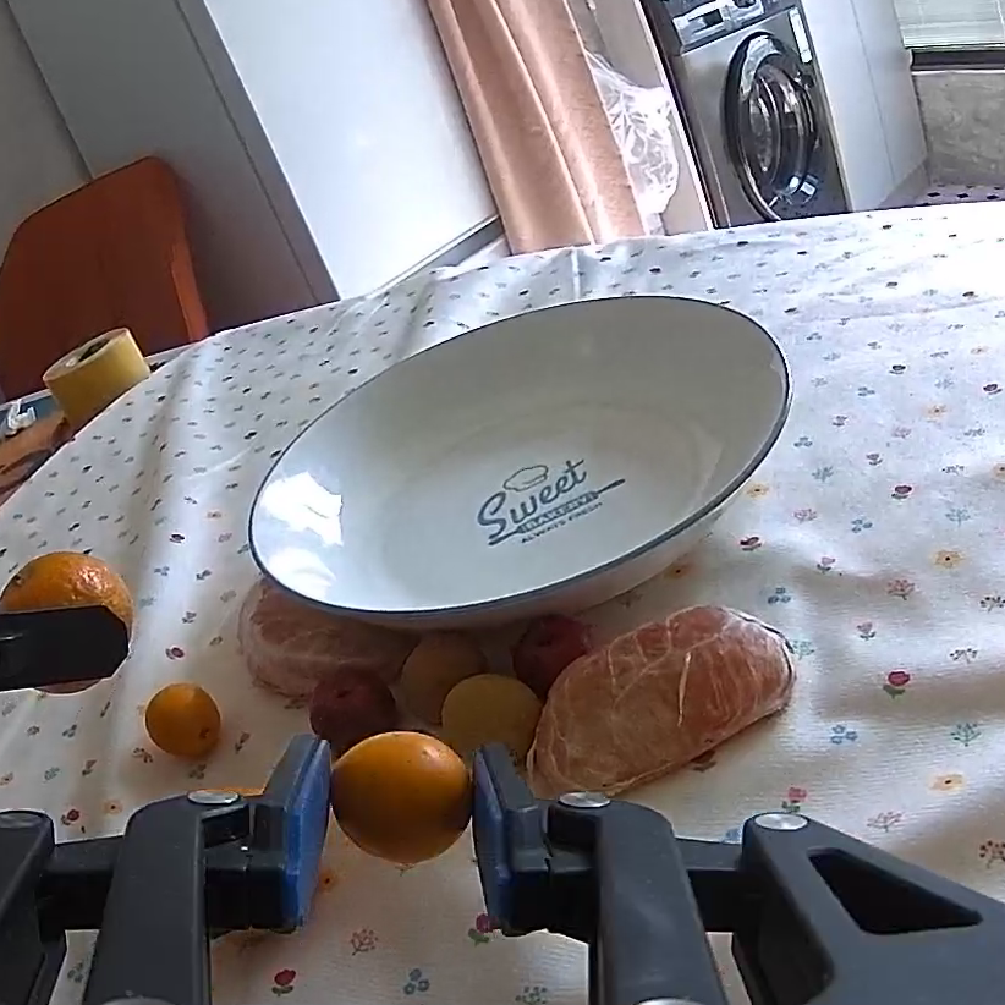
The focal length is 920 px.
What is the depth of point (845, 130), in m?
1.931
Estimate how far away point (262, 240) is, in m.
1.188
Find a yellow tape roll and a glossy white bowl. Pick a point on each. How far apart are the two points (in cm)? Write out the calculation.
Yellow tape roll: pixel (105, 369), depth ≈ 67.5 cm
Glossy white bowl: pixel (547, 457), depth ≈ 36.6 cm
Gap across the image ≈ 30.7 cm
Depth gap = 67.5 - 36.6 = 30.9 cm
Straight-line distance = √(gap across the image² + depth gap²) = √(30.7² + 30.9²) = 43.6 cm
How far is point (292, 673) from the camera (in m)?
0.299
